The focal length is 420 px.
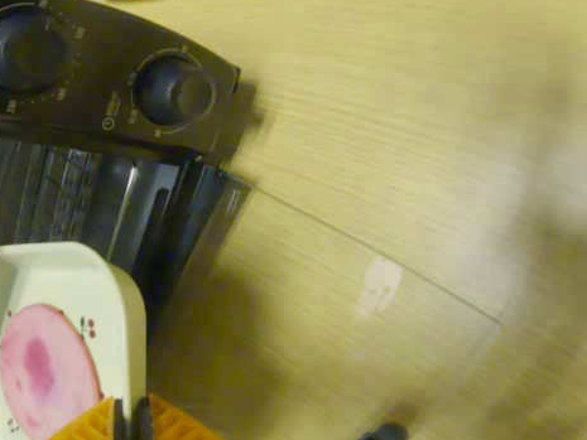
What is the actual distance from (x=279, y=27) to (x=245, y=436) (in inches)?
11.29

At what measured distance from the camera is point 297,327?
21.6cm

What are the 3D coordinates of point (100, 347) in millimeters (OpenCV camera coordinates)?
(-70, 55, 133)

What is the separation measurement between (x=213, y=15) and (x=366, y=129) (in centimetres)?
15.2

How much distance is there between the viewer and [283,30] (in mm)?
223

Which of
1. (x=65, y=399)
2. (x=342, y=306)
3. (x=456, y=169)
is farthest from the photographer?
(x=342, y=306)

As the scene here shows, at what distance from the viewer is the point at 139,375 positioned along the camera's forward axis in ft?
0.40

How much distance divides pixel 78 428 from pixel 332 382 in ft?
0.45

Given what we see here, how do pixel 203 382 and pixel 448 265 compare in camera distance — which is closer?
pixel 448 265

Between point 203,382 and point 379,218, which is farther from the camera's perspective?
point 203,382

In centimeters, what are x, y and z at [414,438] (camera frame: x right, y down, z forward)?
(7.4, 11.6, 17.1)

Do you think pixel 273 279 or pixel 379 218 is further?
pixel 273 279

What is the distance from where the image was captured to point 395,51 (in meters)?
0.19

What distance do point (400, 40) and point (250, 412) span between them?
25.0 cm

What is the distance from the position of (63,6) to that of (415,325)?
218 millimetres

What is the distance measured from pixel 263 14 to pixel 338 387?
0.25 meters

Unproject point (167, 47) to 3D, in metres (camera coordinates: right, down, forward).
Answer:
(-0.051, -0.093, 0.168)

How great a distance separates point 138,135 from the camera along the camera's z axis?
0.579ft

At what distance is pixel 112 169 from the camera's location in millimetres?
265

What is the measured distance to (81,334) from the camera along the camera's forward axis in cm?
13.8

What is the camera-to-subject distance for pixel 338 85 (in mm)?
205

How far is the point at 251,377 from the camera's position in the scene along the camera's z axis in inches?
8.91

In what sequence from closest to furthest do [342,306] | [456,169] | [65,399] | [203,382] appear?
[65,399] → [456,169] → [342,306] → [203,382]
